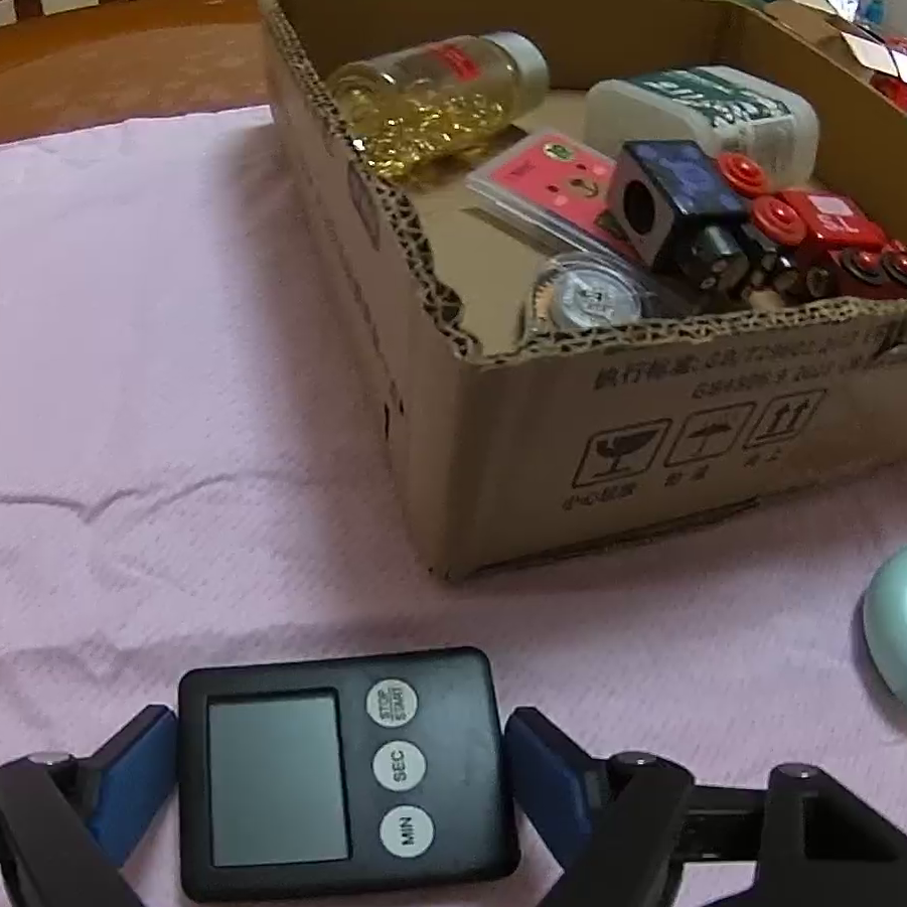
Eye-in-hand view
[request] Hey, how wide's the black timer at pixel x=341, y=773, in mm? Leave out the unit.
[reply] 64
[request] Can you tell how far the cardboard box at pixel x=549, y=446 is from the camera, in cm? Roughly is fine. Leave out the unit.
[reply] 14
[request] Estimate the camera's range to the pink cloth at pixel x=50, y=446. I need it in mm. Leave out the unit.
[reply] 204
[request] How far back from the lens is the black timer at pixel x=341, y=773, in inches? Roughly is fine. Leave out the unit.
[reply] 6
